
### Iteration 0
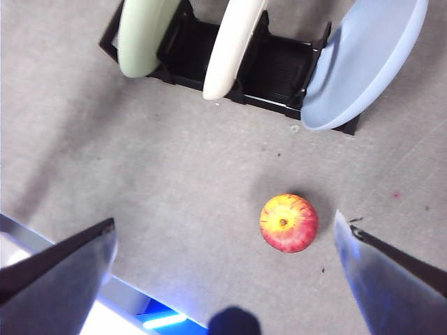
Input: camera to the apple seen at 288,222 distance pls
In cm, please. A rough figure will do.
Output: 37 cm.

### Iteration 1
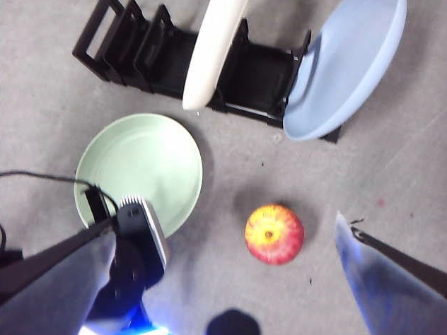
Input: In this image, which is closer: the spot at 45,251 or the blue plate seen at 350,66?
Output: The spot at 45,251.

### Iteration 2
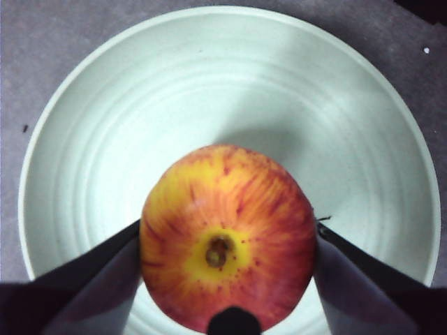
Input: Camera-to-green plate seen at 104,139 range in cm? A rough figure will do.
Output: 17 cm.
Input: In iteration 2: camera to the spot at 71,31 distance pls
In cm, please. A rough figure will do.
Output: 17 cm.
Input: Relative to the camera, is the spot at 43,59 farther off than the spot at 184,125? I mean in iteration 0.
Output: Yes.

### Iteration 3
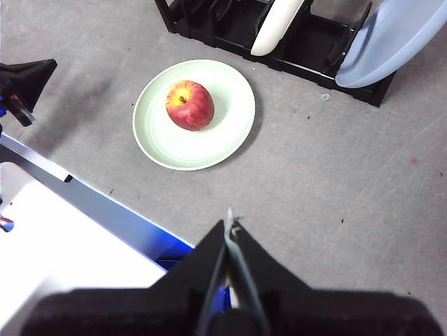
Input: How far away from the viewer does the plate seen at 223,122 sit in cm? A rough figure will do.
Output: 51 cm.
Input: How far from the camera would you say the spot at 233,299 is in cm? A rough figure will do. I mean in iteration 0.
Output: 42 cm.
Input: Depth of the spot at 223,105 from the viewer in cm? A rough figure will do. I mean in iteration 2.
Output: 17 cm.
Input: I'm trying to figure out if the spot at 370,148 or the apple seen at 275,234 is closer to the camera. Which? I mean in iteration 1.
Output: The apple seen at 275,234.
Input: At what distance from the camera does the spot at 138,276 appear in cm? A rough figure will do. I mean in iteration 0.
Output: 46 cm.
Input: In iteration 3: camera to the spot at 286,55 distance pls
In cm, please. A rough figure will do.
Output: 52 cm.
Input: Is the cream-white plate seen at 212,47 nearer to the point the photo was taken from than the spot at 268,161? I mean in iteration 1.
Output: Yes.
